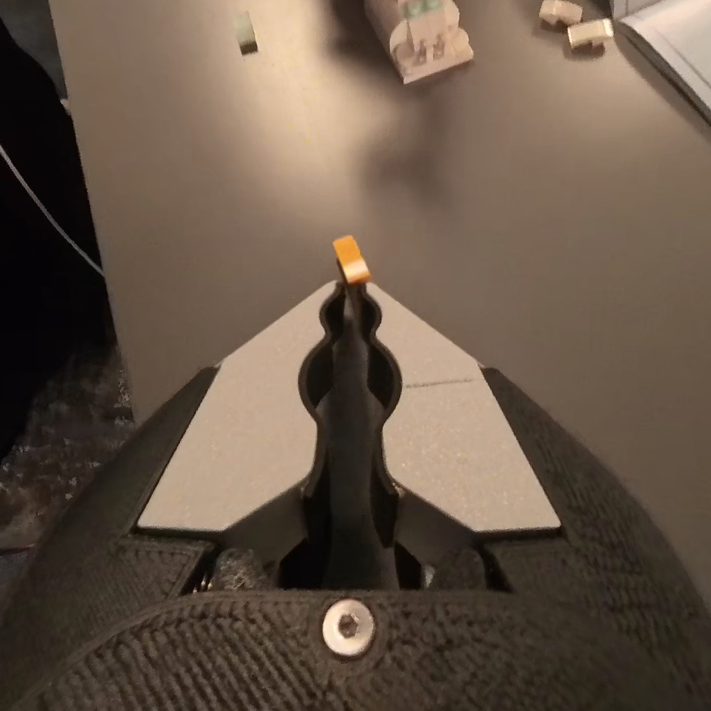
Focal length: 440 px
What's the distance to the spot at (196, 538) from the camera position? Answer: 0.066m
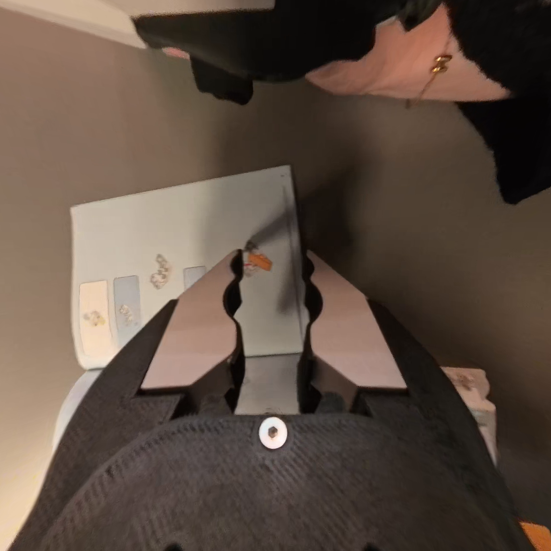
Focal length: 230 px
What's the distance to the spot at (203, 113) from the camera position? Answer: 0.167m
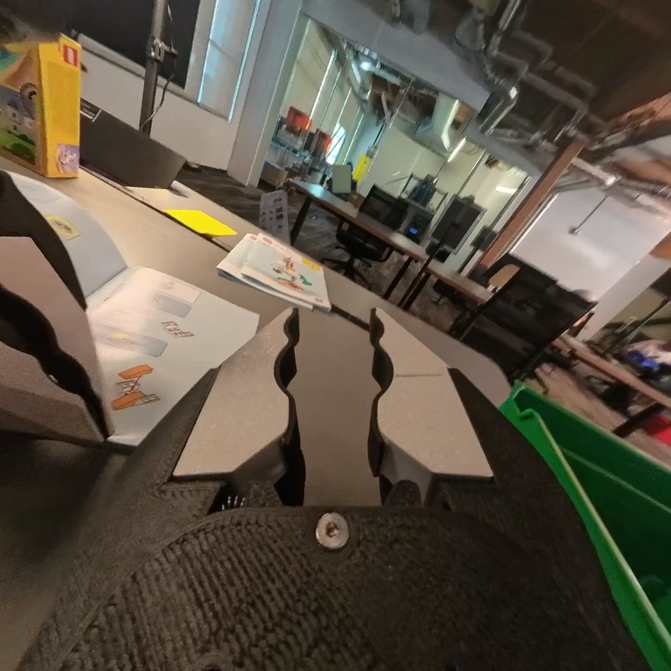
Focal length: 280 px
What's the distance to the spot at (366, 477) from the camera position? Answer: 0.201m
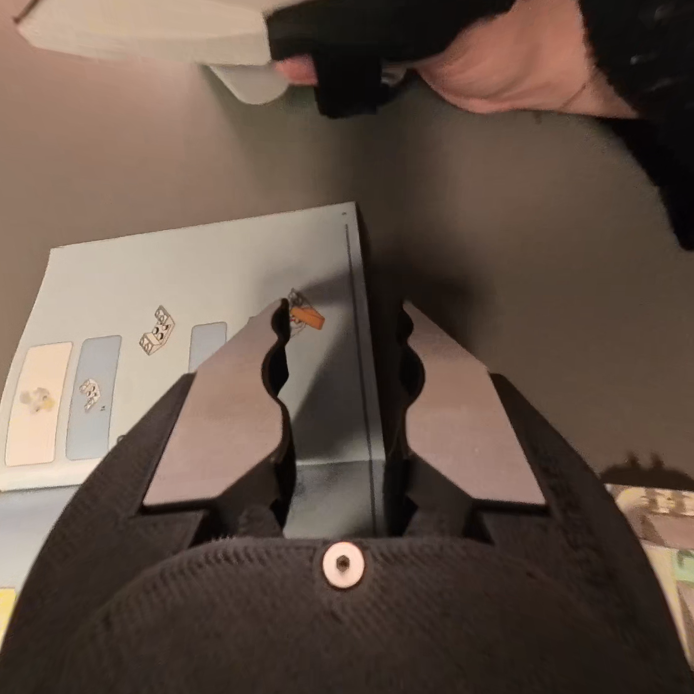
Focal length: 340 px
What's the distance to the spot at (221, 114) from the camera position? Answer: 0.203m
